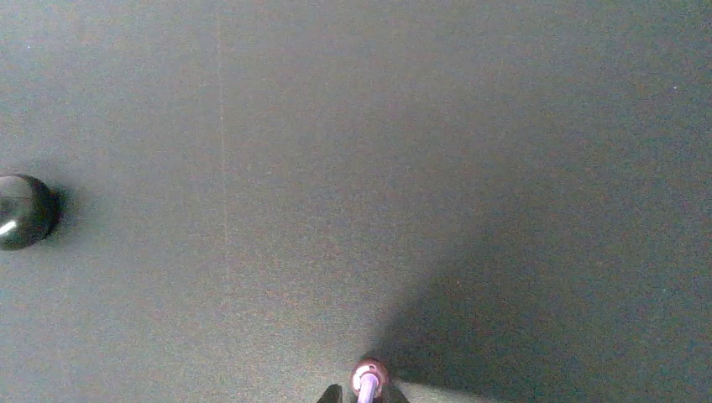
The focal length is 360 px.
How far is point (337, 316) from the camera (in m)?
0.130
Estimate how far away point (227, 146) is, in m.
0.159
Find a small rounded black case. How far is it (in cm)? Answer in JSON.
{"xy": [21, 210], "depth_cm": 17.5}
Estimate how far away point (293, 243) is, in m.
0.140
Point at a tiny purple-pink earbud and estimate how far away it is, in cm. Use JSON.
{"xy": [368, 378], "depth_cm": 11.6}
